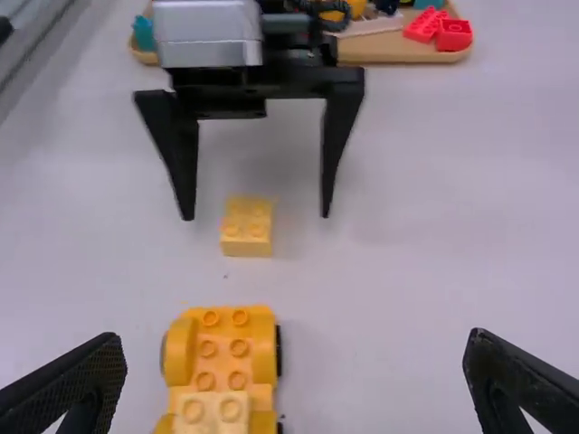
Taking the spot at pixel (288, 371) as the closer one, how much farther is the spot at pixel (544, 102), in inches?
5.6 inches
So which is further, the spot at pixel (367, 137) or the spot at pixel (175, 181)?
the spot at pixel (367, 137)
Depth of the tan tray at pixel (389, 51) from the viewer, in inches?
15.3 inches
